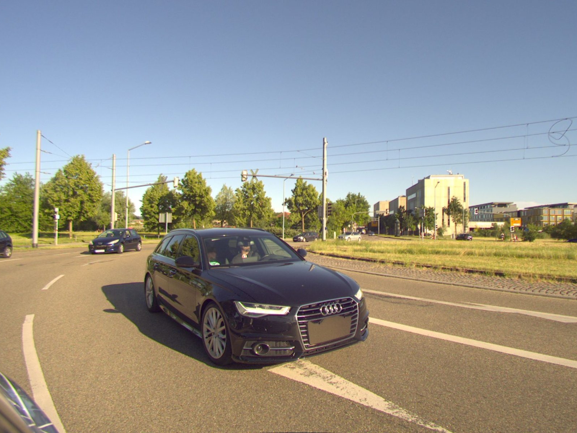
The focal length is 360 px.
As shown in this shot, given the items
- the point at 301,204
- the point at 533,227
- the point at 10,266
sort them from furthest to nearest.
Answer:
the point at 533,227 → the point at 301,204 → the point at 10,266

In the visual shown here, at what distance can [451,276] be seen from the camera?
31.7 ft

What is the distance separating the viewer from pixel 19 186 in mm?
61803

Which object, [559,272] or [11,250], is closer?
[559,272]

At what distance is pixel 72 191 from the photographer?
44671 mm

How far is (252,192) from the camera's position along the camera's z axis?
5682cm

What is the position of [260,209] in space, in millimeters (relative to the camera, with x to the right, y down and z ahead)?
(-4067, -964, 53804)

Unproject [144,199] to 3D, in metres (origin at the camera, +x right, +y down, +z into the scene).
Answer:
(-20.57, -2.32, 52.25)

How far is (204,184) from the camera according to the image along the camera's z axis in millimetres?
47872

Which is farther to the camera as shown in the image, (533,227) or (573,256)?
(533,227)

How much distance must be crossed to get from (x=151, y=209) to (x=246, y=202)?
1428 centimetres

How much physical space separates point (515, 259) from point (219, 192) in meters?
52.4

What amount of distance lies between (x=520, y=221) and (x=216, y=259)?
7365 centimetres

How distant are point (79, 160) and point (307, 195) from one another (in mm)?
32757

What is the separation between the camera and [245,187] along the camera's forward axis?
56.0 meters

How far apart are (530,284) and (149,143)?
36.3 metres

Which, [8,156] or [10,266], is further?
[8,156]

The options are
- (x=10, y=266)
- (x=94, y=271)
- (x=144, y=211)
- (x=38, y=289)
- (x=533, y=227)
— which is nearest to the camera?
(x=38, y=289)

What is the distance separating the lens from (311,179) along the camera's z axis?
97.7 feet

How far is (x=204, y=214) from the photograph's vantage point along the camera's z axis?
50680mm

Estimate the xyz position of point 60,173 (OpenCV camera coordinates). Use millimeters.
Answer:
(-25900, -4801, 41903)

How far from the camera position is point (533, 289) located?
25.4 feet

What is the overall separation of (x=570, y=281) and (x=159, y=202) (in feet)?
164
